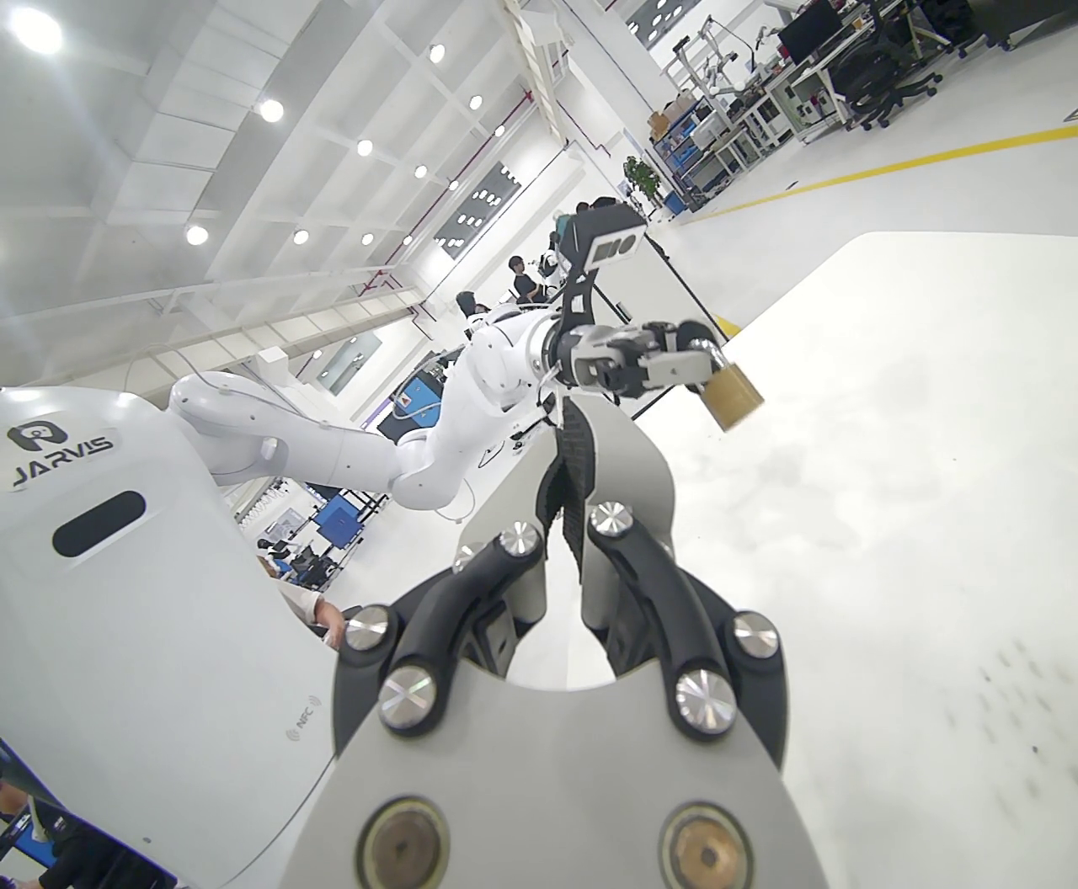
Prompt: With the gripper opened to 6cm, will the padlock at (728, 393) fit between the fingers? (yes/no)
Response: yes

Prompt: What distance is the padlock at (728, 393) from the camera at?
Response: 27.0cm

